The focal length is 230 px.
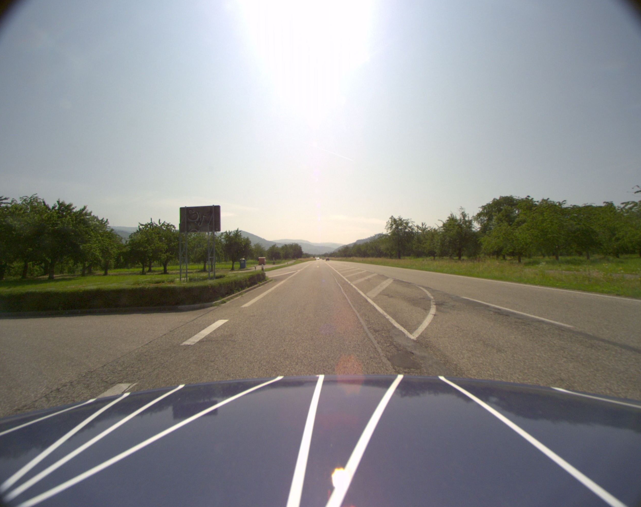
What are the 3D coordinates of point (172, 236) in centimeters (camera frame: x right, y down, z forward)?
(-2328, -270, 3695)

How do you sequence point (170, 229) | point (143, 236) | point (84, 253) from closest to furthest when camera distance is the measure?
point (84, 253), point (143, 236), point (170, 229)

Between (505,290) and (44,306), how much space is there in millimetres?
16895

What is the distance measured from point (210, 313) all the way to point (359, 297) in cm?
545

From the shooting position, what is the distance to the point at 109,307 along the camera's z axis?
755 cm

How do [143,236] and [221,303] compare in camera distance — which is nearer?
[221,303]

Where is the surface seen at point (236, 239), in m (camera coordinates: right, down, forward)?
(-16.38, -2.75, 45.65)

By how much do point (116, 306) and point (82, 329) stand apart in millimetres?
1563

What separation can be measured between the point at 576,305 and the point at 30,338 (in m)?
14.5

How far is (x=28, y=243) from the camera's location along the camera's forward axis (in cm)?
2197

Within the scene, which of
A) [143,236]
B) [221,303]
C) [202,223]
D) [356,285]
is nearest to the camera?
[221,303]

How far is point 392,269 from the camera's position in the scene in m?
26.1

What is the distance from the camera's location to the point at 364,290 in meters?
11.3

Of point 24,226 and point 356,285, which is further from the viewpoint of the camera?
point 24,226

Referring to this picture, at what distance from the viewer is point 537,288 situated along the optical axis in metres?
9.84

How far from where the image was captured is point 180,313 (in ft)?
24.0

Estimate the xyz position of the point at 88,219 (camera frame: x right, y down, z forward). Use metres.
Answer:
(-24.74, -3.60, 25.21)

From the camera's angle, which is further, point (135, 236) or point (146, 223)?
point (146, 223)

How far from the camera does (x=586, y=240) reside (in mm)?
22431

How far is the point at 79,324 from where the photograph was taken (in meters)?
6.59

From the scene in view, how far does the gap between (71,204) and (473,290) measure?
1457 inches

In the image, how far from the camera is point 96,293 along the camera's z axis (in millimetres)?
7573

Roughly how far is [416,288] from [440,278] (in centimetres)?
525
